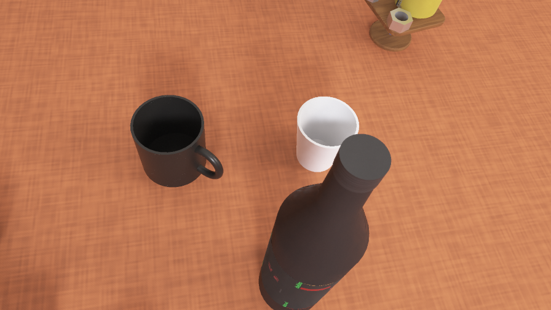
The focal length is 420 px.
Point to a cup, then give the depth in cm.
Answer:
[323,130], 57.7 cm

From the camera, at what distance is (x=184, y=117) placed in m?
0.538

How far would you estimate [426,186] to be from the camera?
0.578m

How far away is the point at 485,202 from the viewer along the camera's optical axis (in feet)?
1.891

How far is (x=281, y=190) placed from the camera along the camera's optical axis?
55.1cm

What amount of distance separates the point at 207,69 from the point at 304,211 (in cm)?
40.3

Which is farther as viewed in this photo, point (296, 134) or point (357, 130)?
point (296, 134)

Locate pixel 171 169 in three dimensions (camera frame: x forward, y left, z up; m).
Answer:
(0.494, 0.124, -0.017)

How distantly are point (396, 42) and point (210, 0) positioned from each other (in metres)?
0.328

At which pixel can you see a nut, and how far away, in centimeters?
[399, 20], 61.6 centimeters

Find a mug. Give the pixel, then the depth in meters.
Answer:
(172, 134), 0.571 meters

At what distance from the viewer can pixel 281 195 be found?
0.547m

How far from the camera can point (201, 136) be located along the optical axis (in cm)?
48.5

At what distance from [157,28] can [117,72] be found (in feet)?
0.348

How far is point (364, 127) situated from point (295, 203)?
1.100ft

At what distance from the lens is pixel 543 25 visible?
78.1cm

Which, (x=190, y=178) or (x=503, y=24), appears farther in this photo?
(x=503, y=24)

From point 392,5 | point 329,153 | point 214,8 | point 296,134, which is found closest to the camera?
point 329,153

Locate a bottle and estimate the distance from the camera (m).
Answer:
(323,227), 0.286 m

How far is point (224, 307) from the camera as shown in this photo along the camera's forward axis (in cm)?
47.1

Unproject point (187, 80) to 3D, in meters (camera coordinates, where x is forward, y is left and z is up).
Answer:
(0.625, 0.132, 0.113)
